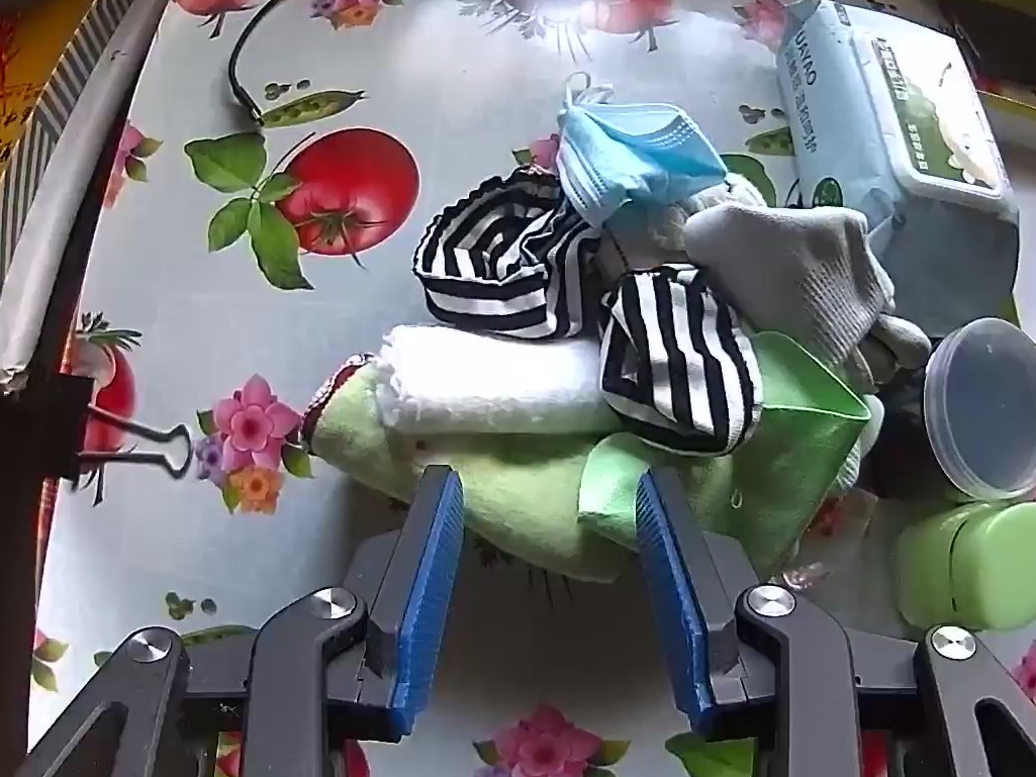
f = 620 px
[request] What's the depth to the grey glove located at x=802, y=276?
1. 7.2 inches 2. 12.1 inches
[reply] 1
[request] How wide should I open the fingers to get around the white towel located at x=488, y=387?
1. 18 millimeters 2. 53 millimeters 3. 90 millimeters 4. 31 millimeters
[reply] 4
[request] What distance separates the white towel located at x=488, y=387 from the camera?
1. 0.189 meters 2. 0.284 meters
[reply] 1
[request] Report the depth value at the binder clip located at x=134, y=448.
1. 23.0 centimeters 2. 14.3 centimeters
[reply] 1
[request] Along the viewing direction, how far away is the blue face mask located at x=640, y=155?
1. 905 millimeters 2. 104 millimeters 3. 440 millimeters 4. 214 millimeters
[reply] 4
